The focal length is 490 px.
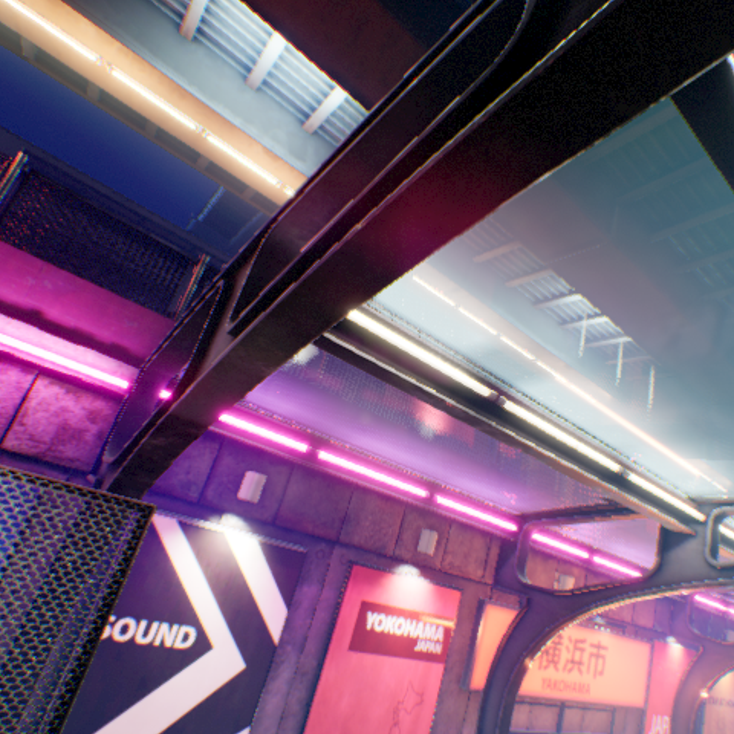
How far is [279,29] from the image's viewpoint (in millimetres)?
10265

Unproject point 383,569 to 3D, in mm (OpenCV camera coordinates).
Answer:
(304, 3577, 8465)

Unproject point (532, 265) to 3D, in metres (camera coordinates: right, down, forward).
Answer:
(5.89, -3.55, 17.02)

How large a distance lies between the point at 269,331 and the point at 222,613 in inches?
232

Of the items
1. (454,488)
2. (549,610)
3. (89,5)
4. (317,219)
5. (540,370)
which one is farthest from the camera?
(540,370)

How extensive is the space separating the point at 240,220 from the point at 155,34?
40020 millimetres

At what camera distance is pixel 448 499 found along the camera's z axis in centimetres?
837

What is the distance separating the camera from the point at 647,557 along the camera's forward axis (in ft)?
43.9

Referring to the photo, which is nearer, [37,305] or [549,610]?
[37,305]

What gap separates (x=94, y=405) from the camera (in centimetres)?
658

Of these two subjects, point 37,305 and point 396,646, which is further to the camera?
point 396,646

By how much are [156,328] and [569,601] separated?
7777 millimetres

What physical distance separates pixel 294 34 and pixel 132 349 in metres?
7.43

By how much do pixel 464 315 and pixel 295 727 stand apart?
14527mm

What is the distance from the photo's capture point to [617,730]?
11754 mm

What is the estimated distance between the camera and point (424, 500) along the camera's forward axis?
8.08m

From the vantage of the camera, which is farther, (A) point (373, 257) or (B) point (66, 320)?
(B) point (66, 320)

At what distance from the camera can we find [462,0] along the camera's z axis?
10.1 metres

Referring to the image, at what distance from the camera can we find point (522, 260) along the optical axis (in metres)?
17.2

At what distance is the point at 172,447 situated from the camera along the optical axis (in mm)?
3923

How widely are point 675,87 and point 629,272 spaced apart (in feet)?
46.0

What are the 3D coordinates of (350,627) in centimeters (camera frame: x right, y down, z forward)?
(-25, 435, 800)

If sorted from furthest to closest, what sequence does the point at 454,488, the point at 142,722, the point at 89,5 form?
the point at 89,5 → the point at 454,488 → the point at 142,722
